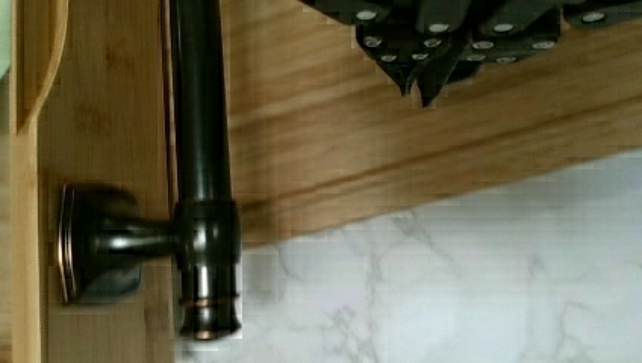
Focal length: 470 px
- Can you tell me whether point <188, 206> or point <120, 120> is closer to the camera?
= point <188, 206>
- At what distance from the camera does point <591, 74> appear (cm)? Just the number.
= 23.8
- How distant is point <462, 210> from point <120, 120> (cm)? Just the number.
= 18.5
